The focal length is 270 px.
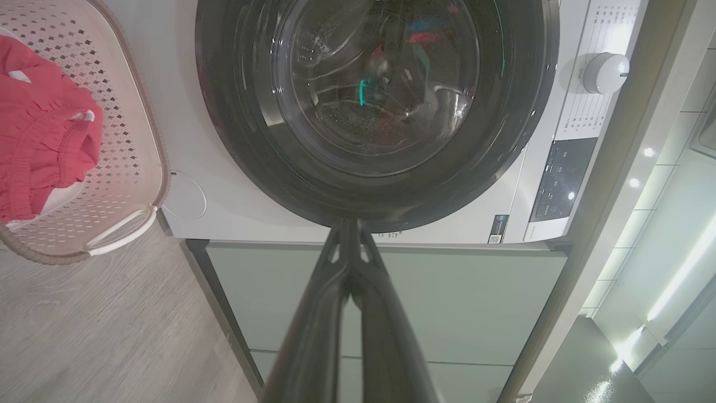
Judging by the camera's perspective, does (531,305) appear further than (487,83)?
Yes

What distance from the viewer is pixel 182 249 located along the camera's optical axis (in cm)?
70.2

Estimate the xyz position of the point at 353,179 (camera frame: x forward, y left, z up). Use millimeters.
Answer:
(489, 7, 59)

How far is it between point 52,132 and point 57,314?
0.958 ft

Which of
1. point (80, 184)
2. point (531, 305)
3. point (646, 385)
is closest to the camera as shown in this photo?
point (80, 184)

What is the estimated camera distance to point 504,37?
1.157ft

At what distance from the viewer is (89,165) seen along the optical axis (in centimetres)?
42.3

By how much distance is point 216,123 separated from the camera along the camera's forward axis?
0.426 m

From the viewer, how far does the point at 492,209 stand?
510mm

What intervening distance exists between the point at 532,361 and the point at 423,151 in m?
0.651

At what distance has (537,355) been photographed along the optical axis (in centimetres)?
68.4

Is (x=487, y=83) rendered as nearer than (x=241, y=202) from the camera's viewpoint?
Yes

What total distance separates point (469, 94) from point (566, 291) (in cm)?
48.1

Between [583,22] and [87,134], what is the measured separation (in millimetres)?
722

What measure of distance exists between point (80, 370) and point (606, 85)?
0.956 metres

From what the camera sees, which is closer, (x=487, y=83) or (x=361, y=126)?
(x=487, y=83)

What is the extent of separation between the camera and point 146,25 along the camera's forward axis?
1.327 ft

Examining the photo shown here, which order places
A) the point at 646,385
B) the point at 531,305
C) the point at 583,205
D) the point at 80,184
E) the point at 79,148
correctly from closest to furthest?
the point at 79,148, the point at 80,184, the point at 583,205, the point at 531,305, the point at 646,385

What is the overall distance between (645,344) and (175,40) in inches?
77.20

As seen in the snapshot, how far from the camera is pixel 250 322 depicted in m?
0.792

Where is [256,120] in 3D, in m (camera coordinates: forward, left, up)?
(0.429, 0.159, 0.145)

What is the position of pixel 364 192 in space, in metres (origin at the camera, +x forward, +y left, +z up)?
(0.487, -0.012, 0.036)

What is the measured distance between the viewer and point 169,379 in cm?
64.3
